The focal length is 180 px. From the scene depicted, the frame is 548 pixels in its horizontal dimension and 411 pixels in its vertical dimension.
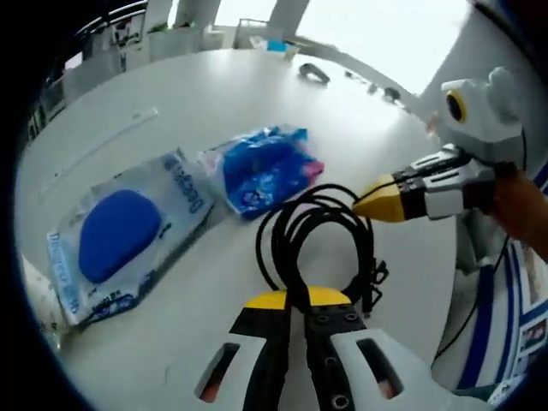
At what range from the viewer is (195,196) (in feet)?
0.49

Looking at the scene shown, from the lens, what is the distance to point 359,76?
38.29 inches

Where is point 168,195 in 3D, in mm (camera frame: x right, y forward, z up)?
(-118, 145, 15)

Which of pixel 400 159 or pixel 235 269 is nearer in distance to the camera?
pixel 235 269

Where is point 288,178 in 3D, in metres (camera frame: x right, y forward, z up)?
(-0.004, 0.205, 0.037)

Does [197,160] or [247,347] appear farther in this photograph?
[197,160]

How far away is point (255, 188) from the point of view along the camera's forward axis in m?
0.18

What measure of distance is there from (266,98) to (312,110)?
105mm

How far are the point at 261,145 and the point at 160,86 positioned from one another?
0.38 m

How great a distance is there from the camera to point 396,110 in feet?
2.58

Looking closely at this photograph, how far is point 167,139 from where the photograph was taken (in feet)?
0.64

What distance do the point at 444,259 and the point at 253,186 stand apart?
0.35 metres

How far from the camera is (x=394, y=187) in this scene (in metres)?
0.14

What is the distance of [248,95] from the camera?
0.32 meters

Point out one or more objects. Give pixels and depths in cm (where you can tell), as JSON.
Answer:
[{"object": "crinkled blue plastic pack", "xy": [265, 167], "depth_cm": 20.0}, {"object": "clear flat pouch", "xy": [124, 235]}, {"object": "coiled black cable", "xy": [317, 235]}, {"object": "long thin white strip", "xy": [128, 127]}]

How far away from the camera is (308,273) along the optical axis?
0.16m

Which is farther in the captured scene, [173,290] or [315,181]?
[315,181]

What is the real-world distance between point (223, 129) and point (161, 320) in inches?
9.81
